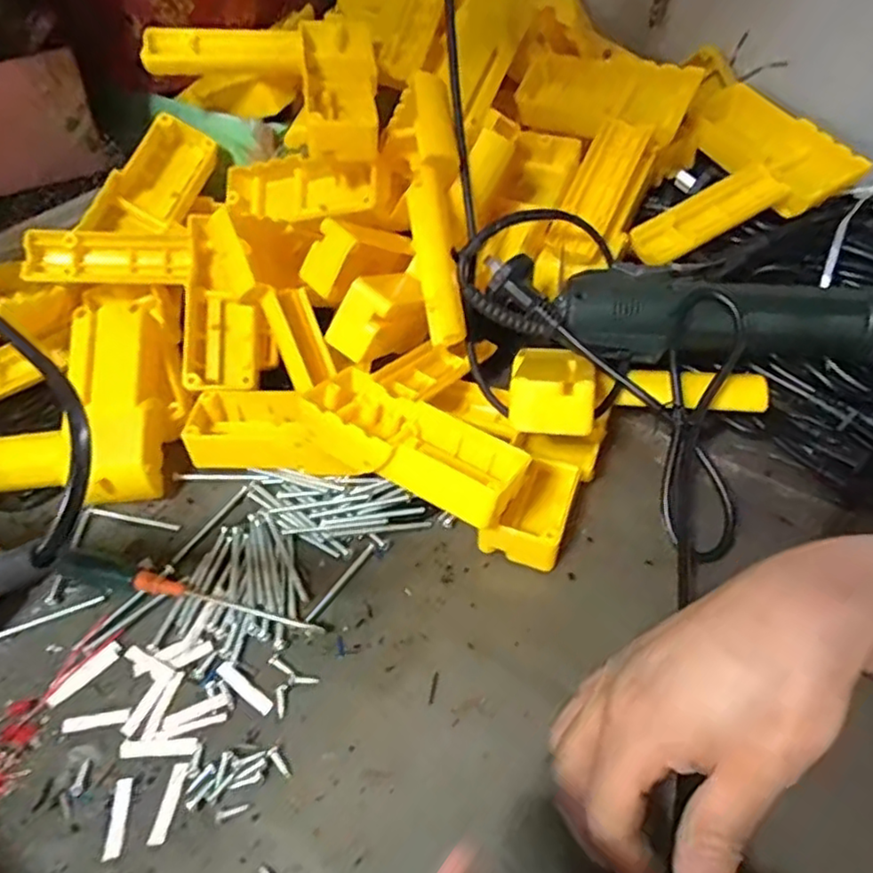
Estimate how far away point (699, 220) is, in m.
0.403
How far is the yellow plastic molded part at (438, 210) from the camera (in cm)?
37.8
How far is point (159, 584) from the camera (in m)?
0.322
